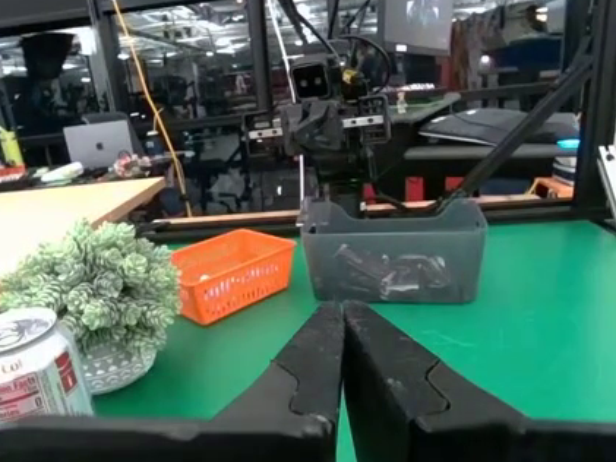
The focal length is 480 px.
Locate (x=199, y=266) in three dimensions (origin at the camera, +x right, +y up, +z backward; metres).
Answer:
(-0.138, -0.046, -0.595)

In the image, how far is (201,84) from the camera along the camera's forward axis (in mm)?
3370

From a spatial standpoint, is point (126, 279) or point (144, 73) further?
point (144, 73)

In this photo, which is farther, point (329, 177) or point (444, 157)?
point (444, 157)

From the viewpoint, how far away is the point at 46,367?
0.819ft

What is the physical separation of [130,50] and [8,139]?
3.327ft

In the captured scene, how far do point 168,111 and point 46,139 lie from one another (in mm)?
894

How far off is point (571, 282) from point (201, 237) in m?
0.54

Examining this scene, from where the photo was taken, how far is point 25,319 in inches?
10.64

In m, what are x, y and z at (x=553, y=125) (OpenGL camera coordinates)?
(0.529, 0.228, -1.055)

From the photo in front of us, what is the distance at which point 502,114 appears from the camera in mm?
1215

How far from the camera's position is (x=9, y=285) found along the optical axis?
369 millimetres

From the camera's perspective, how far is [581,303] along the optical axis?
1.601 ft

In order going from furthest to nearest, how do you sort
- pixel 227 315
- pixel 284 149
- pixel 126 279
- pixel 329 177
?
pixel 329 177 > pixel 284 149 > pixel 227 315 > pixel 126 279

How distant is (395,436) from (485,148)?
1055 millimetres

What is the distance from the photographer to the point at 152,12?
3217 mm

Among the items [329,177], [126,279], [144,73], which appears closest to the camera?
[126,279]

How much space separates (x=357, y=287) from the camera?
0.52 meters

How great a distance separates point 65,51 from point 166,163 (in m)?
1.41

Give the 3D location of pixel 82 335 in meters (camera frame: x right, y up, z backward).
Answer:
(-0.166, -0.077, -0.336)

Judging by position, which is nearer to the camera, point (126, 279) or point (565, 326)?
point (126, 279)

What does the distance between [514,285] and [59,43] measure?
3.35 meters

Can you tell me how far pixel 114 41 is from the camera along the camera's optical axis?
3.03 metres
